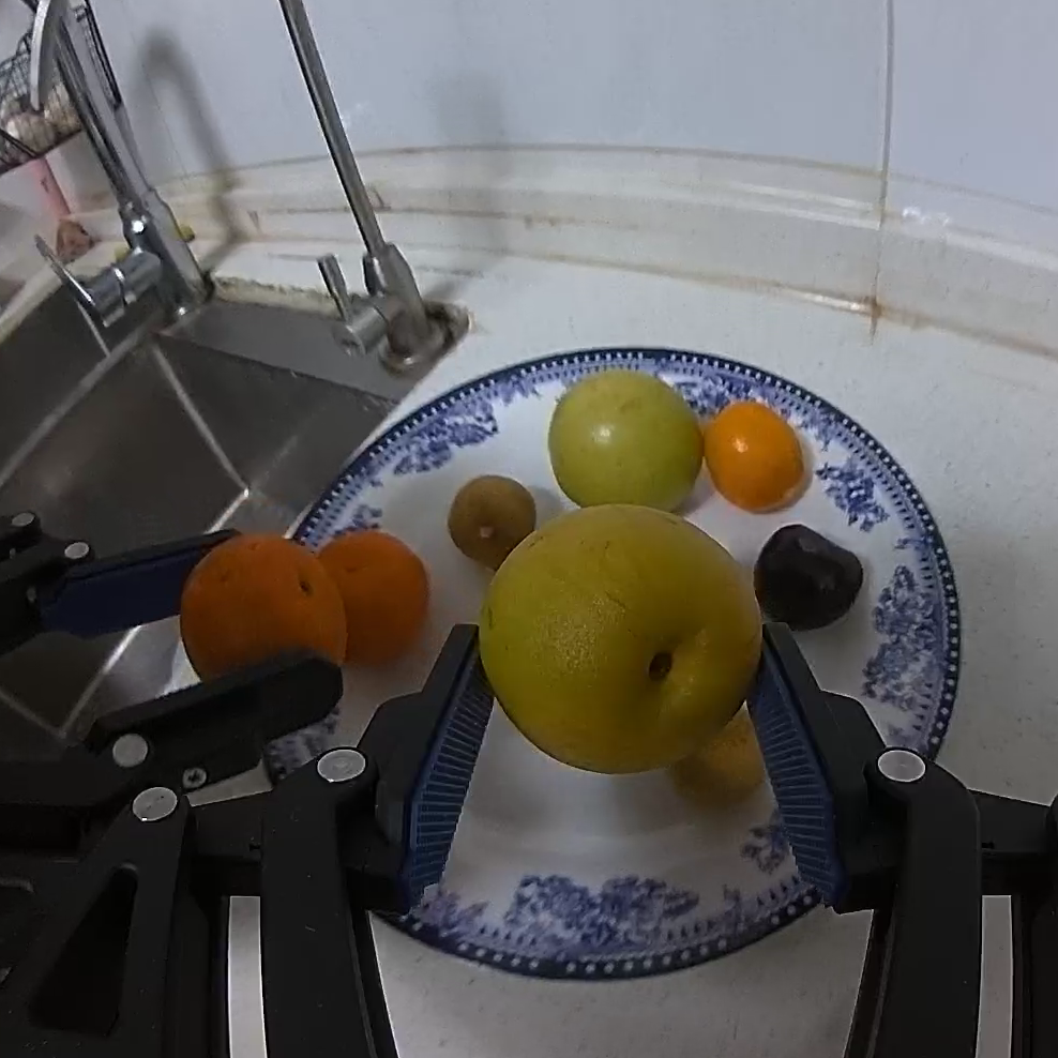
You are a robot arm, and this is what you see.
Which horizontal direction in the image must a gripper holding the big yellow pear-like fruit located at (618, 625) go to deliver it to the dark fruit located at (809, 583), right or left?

Right

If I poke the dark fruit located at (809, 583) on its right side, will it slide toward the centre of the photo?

Yes

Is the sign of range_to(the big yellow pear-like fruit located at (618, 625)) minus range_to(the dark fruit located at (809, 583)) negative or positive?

Negative

